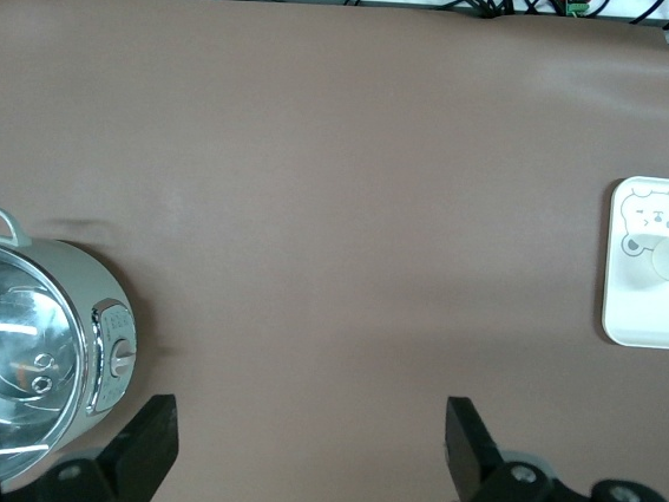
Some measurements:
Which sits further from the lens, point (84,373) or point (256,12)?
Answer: point (256,12)
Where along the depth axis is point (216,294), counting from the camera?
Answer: 58.5 centimetres
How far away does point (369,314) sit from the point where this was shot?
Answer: 58.9 centimetres
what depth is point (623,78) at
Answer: 59.9 centimetres
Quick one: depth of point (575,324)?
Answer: 59.5 centimetres
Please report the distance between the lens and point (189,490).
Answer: 58.1 centimetres
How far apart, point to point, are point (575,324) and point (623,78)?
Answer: 33.3 centimetres
